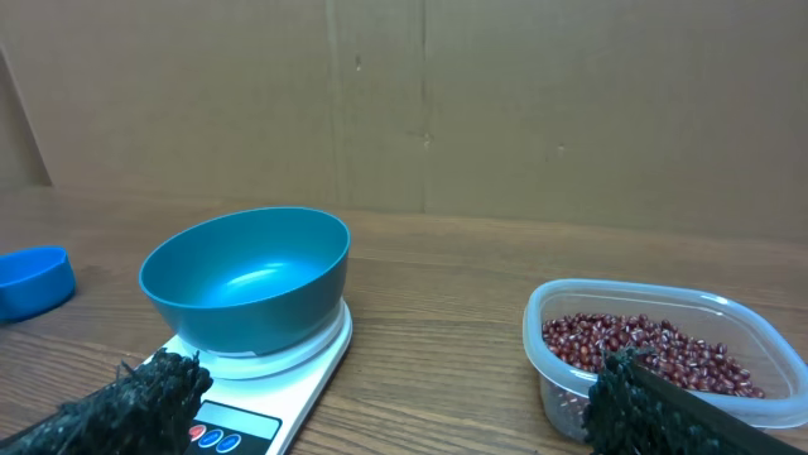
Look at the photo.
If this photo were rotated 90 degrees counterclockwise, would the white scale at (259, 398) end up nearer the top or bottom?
Bottom.
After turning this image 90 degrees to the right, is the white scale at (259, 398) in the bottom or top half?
Top.
